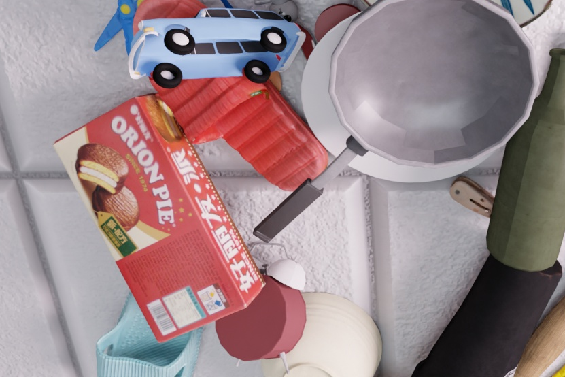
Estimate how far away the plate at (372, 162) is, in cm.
60.3
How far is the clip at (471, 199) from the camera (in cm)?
65.5
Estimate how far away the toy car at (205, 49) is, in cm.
54.0
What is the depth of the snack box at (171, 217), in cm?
64.7
